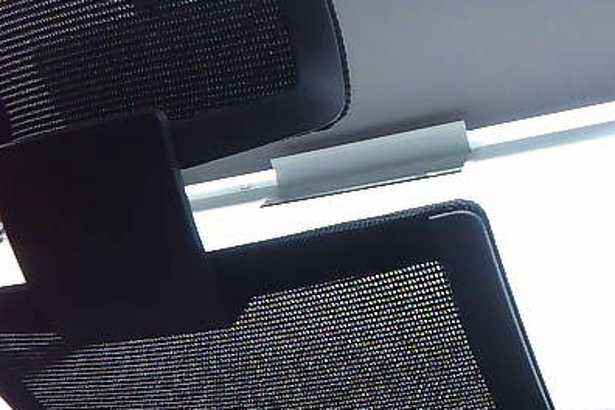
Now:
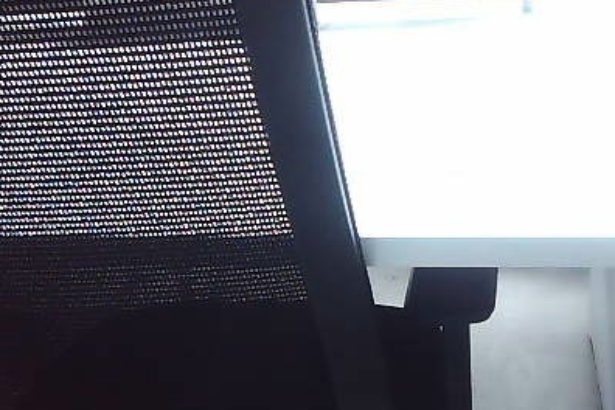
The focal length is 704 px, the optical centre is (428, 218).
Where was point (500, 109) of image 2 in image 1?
out of view
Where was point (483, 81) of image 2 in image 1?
out of view
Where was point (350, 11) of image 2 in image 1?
[500, 131]
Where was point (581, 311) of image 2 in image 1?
out of view
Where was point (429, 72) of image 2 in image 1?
[586, 199]
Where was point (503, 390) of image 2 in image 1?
out of view
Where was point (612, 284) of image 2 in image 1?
out of view
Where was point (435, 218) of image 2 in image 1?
out of view
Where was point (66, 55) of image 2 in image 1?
[325, 326]
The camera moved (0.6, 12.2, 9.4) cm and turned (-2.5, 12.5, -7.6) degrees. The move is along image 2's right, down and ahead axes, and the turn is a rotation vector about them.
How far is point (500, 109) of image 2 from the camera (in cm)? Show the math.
In image 1: out of view, so can't triangulate
Estimated depth: about 70.5 cm
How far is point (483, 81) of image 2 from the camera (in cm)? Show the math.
In image 1: out of view, so can't triangulate
Estimated depth: about 79.2 cm
